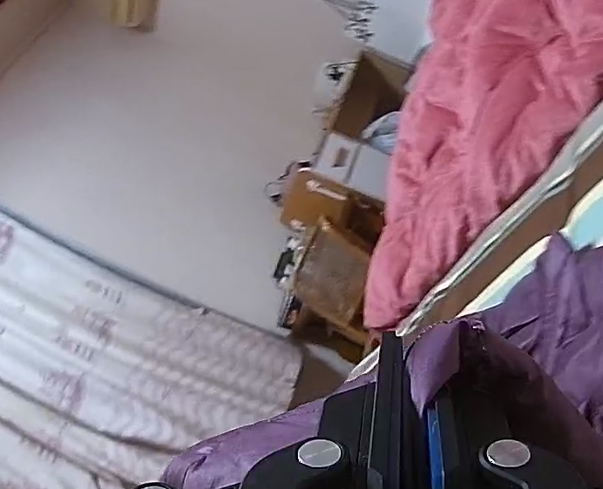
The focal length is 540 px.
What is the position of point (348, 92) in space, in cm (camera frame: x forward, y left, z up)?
(287.5, -24.6, 83.1)

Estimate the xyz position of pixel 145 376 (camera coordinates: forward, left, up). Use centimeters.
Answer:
(213.1, 65.7, -53.9)

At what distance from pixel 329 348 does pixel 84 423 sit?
3.867 feet

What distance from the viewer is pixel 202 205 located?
8.954ft

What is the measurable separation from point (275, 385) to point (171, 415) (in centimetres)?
47.3

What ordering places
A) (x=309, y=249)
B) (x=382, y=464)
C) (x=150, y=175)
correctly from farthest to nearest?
(x=150, y=175)
(x=309, y=249)
(x=382, y=464)

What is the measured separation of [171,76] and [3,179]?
1173 mm

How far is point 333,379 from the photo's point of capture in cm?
244.3

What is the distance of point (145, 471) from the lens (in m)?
1.926

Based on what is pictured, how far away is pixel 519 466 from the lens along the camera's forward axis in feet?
0.232

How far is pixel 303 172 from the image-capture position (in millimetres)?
2463

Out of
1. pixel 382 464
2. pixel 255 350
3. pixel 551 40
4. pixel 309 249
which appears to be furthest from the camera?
pixel 255 350

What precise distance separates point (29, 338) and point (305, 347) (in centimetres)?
126.7

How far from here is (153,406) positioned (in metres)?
2.068

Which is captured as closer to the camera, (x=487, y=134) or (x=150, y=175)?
(x=487, y=134)

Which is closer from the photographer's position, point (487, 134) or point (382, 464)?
point (382, 464)

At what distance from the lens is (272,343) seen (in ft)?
7.817

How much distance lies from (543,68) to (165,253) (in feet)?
6.961

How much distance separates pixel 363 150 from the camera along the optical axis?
8.388ft

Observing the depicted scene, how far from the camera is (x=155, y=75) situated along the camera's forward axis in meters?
3.043

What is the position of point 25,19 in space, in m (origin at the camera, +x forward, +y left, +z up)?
(2.845, 1.785, 1.335)

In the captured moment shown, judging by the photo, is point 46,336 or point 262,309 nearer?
point 46,336

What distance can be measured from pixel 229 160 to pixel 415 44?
116.7cm
